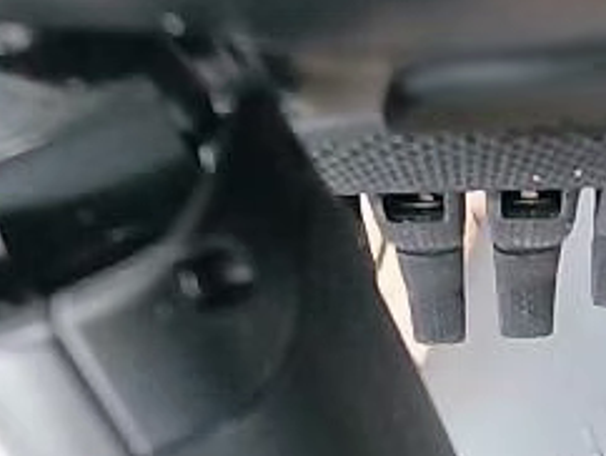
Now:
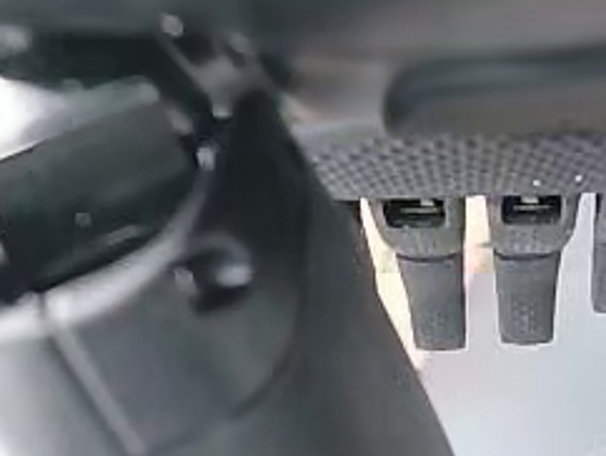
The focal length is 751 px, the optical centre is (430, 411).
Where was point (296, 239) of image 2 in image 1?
on the gripper
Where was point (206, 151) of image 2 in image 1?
on the gripper
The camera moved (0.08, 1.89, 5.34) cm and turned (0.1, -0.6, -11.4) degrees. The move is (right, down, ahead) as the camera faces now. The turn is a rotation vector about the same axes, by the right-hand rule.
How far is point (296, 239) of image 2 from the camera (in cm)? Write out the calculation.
Match in image 1: it moves with the camera, so can't triangulate
Estimated depth ≈ 6.1 cm
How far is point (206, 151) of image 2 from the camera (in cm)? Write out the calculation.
Match in image 1: it moves with the camera, so can't triangulate
Estimated depth ≈ 5.5 cm
